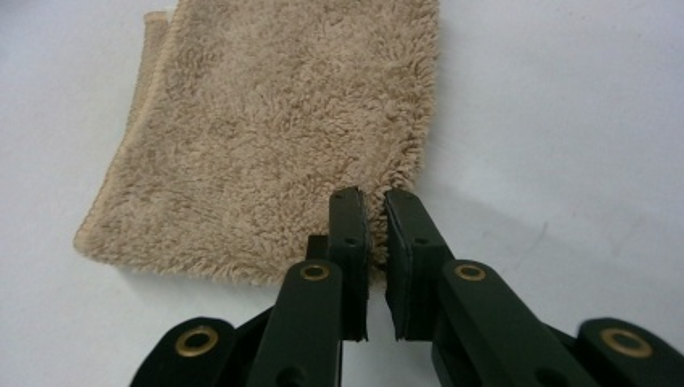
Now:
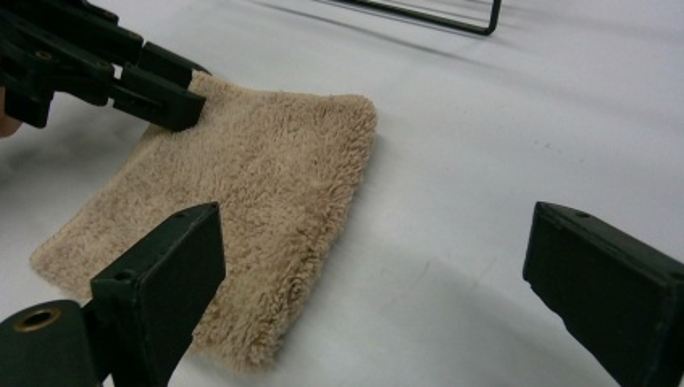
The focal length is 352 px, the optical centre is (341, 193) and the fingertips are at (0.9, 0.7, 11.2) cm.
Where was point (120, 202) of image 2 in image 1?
[156, 154]
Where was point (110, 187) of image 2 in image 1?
[134, 140]
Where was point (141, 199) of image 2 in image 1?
[180, 145]
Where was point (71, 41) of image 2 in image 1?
out of view
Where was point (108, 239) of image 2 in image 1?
[165, 197]
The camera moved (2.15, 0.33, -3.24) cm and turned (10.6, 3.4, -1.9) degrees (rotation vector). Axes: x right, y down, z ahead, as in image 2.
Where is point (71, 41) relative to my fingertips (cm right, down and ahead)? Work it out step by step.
In image 1: out of view, so can't triangulate
Estimated depth ≈ 19.2 cm
Right of the camera ≈ -14.9 cm
Down from the camera ≈ -8.4 cm
From the fingertips = (right, down, depth) - fingertips = (-14.9, -8.4, 19.2) - (0.9, 0.7, 11.2) = (-15.8, -9.1, 8.0) cm
If I closed now, would that point be between the fingertips? no
